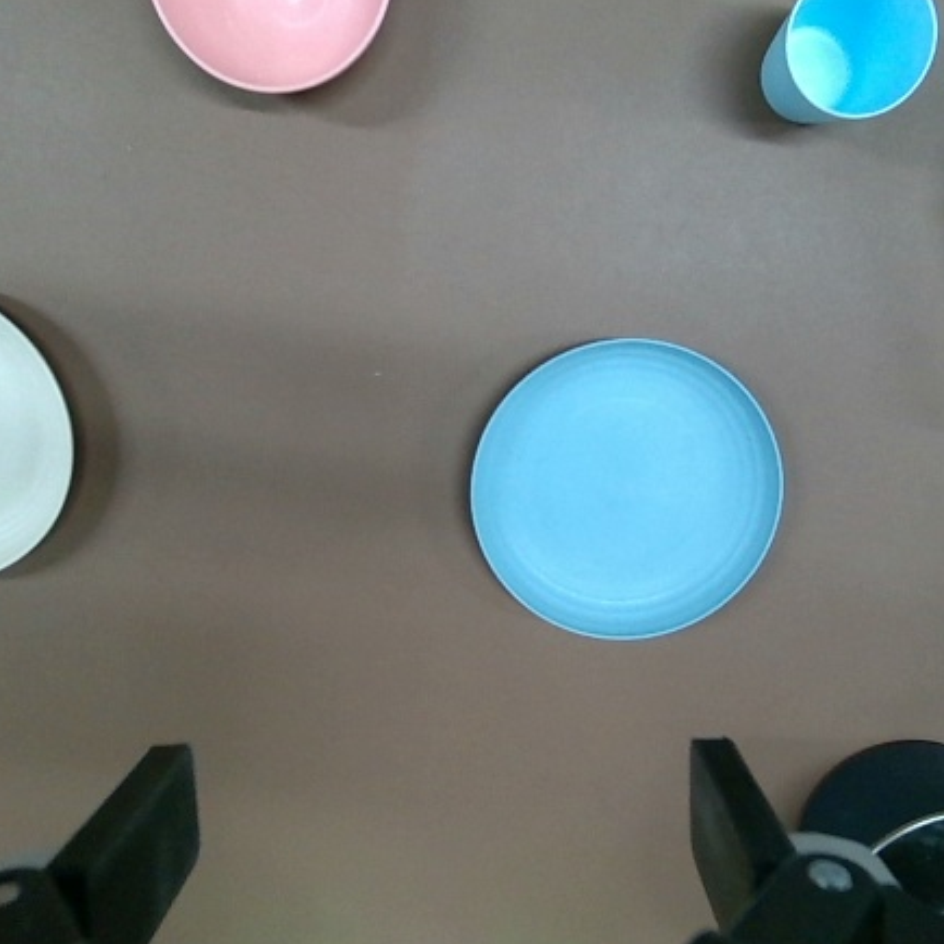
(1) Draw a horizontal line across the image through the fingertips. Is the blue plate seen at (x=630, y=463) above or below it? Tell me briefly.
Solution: In the image, the blue plate seen at (x=630, y=463) is above the fingertips.
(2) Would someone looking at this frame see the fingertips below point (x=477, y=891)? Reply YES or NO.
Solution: NO.
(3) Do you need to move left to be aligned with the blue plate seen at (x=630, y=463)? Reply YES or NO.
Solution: NO
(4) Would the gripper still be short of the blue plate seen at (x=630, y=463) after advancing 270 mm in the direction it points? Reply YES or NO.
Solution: YES
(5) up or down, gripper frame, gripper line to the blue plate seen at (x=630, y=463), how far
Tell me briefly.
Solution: Moving 3 mm up aligns it.
